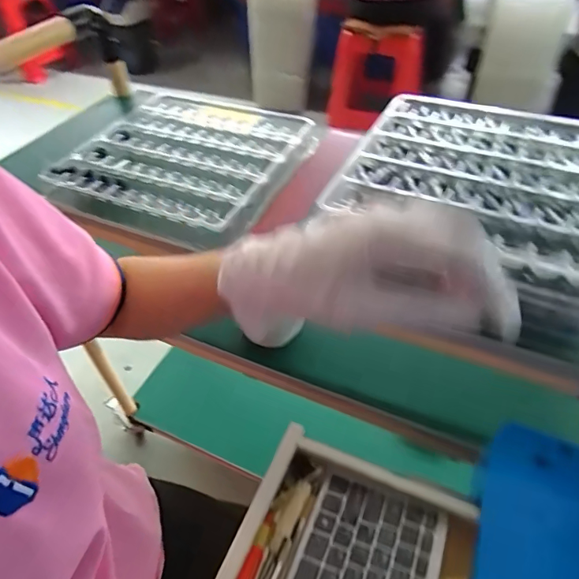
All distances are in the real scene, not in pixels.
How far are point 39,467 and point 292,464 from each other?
10.96 inches

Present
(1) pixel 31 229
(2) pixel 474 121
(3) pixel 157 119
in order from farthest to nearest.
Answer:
(3) pixel 157 119 → (2) pixel 474 121 → (1) pixel 31 229

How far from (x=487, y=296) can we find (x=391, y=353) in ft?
1.121

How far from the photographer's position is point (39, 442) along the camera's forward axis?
239 mm

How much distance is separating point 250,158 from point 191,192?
9.3 centimetres

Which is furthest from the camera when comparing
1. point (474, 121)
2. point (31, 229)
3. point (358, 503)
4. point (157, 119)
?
point (157, 119)

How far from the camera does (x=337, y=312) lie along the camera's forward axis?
0.237 metres

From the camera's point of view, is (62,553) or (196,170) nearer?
(62,553)

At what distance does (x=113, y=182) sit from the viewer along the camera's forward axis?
50.6cm

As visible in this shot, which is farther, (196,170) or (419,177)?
(196,170)

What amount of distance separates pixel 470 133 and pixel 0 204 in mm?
419

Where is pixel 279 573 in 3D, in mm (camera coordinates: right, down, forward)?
(-9, 253, 393)

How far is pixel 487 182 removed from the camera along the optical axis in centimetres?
40.0

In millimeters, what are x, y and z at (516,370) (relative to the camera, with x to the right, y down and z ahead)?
(193, 69, 378)

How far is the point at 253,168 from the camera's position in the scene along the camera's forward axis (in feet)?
1.710

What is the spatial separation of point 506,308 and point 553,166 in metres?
0.256

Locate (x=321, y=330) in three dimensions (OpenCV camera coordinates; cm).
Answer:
(4.1, 5.2, 56.9)

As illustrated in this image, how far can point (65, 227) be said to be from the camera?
0.313m

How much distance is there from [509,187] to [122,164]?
1.387ft

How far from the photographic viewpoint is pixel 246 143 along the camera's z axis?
1.829ft

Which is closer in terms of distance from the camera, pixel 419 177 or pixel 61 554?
pixel 61 554

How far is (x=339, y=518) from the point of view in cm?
41.9

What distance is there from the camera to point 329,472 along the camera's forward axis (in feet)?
1.486
